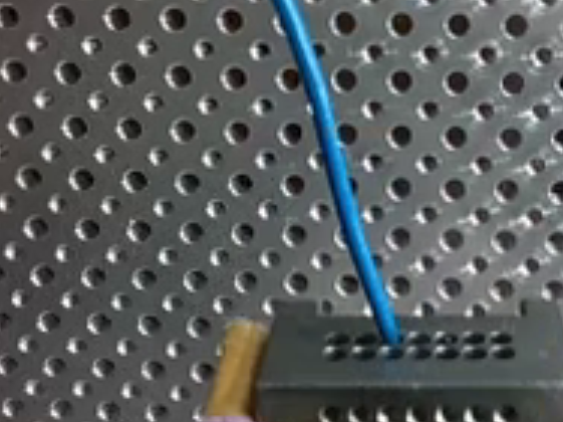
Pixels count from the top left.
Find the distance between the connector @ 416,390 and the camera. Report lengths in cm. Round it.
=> Roughly 10 centimetres.
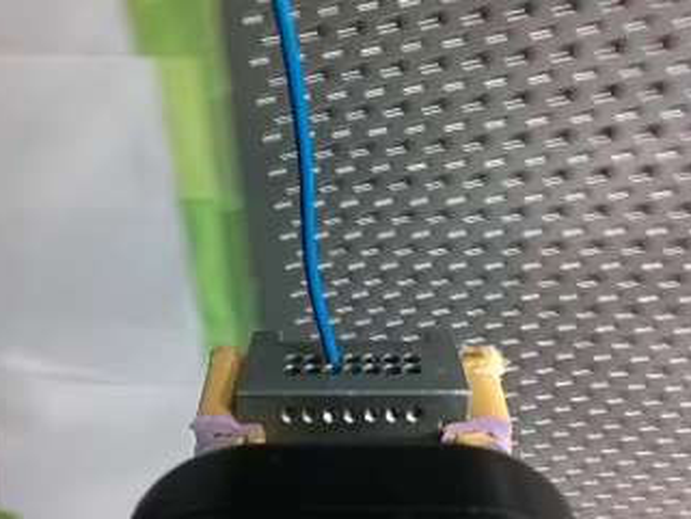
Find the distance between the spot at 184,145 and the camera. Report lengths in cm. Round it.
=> Roughly 37 centimetres.
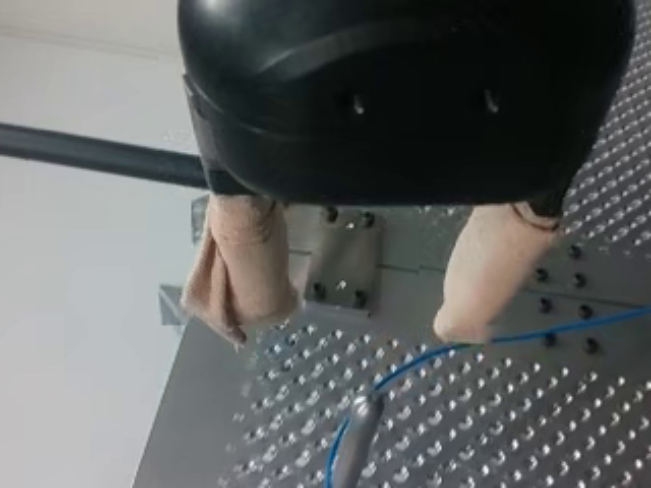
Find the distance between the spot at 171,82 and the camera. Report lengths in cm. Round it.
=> Roughly 174 centimetres.
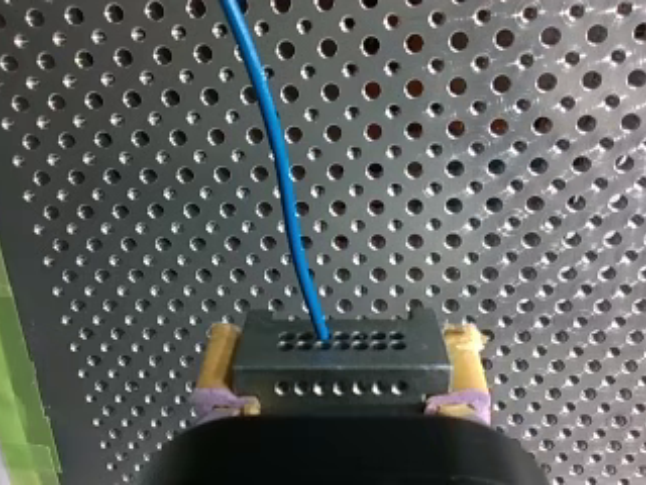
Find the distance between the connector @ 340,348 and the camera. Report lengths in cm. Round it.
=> Roughly 10 centimetres.
